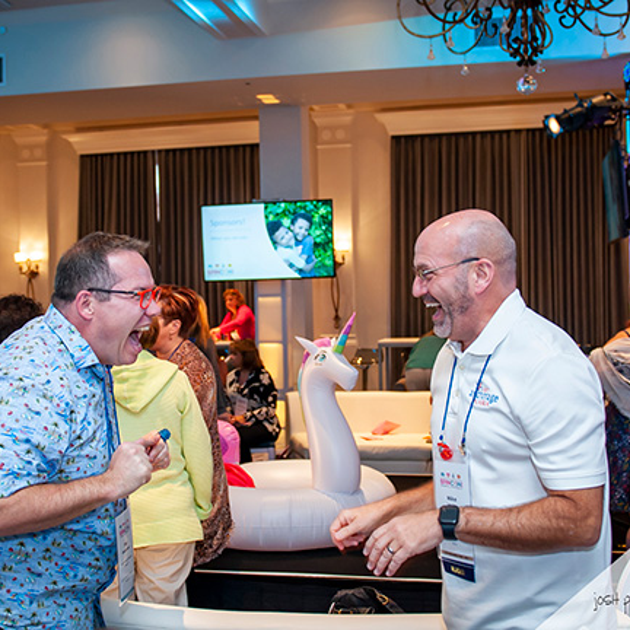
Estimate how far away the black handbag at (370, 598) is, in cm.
267.4
